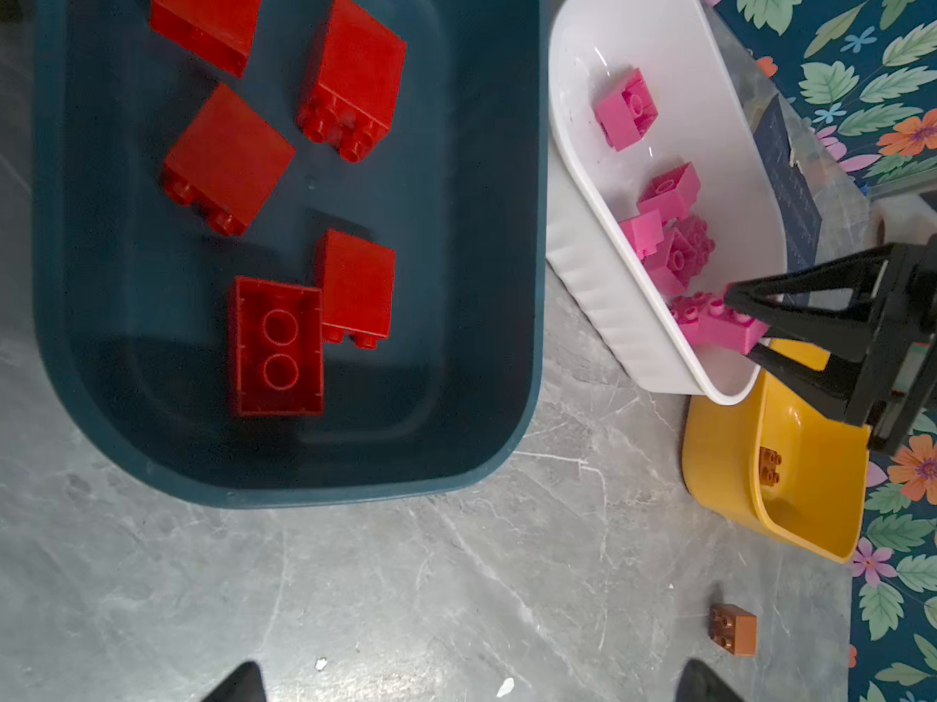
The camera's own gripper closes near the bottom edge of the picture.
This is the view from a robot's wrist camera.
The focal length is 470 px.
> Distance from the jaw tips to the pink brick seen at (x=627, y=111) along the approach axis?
Close to 0.296 m.
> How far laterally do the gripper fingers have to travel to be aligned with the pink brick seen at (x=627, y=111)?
Should be 0.093 m right.
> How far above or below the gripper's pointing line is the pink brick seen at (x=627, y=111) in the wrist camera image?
It's 0.116 m up.
